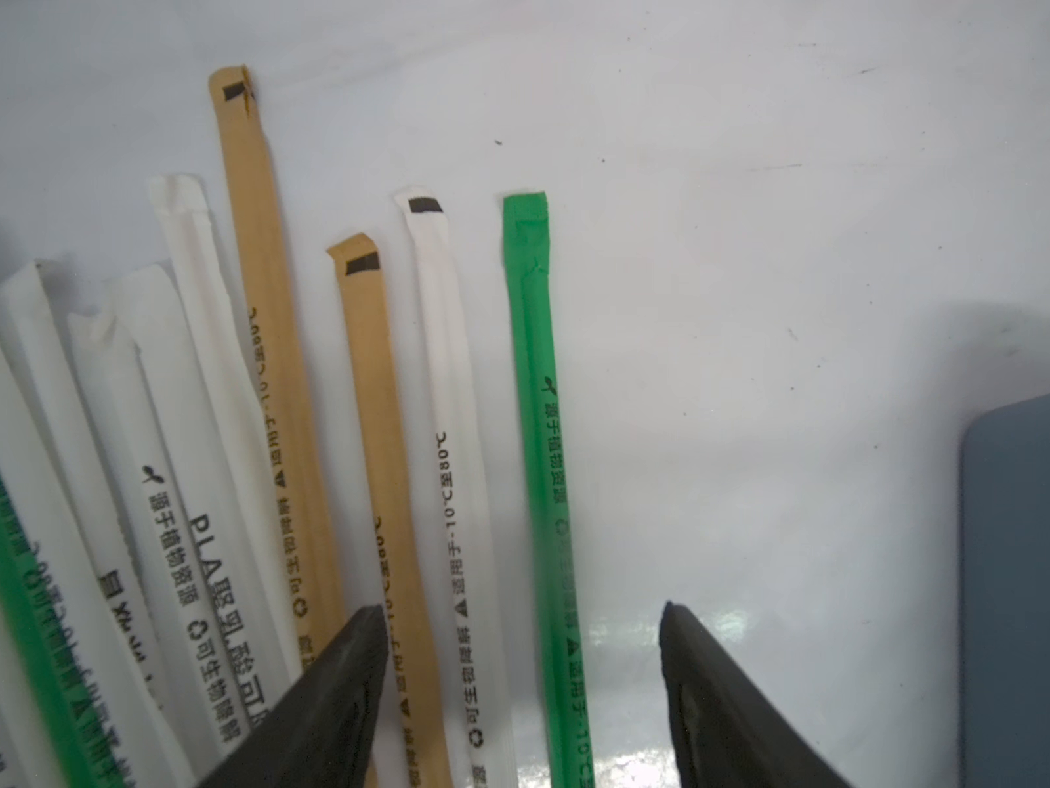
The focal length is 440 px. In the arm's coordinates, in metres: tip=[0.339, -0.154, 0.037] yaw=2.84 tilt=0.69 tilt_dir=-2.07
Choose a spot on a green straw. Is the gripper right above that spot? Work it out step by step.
Green straw: pixel (525, 206)
Where the gripper would land: (511, 603)
Offset right in the image ≈ 0.004 m
Offset up in the image ≈ 0.109 m
Image right, in the arm's axes = (cos(yaw), sin(yaw)) = (cos(2.84), sin(2.84)) = (-0.955, 0.297)
Image up, in the arm's axes = (-sin(yaw), cos(yaw)) = (-0.297, -0.955)
Move = offset right × image right + offset up × image up = 0.004 × (-0.955, 0.297) + 0.109 × (-0.297, -0.955) = (-0.036, -0.103) m
Goal = tip + move = (0.339, -0.154) + (-0.036, -0.103) = (0.303, -0.257) m
Distance to move = √((-0.036)² + (-0.103)²) = 0.109 m
Lined up (within 0.02 m)? 0.109 ≥ 0.02, so no
